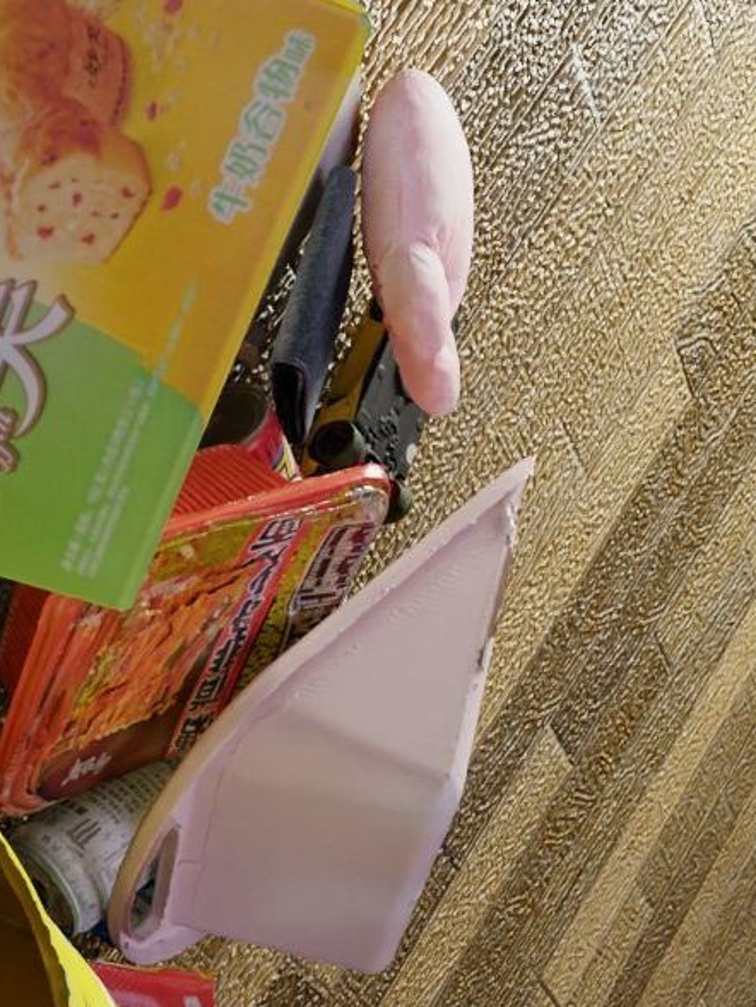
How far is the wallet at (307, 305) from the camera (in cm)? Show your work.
Edge pixels: (354, 170), (281, 426)
Real size ≈ 12.7 cm
Size in pixels = √((354 - 281)² + (426 - 170)²) = 266 px
Focal length ≈ 1570 px
Depth = focal length · real size / size in pixels = 1570 · 12.7 / 266 = 75.0 cm
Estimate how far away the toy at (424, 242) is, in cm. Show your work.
Edge pixels: (414, 70), (427, 414)
Real size ≈ 16.4 cm
Size in pixels = √((427 - 414)² + (414 - 70)²) = 344 px
Depth = focal length · real size / size in pixels = 1570 · 16.4 / 344 = 74.8 cm
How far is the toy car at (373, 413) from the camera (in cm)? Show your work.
Edge pixels: (378, 307), (308, 477)
Real size ≈ 9.7 cm
Size in pixels = √((378 - 308)² + (477 - 307)²) = 184 px
Depth = focal length · real size / size in pixels = 1570 · 9.7 / 184 = 82.8 cm
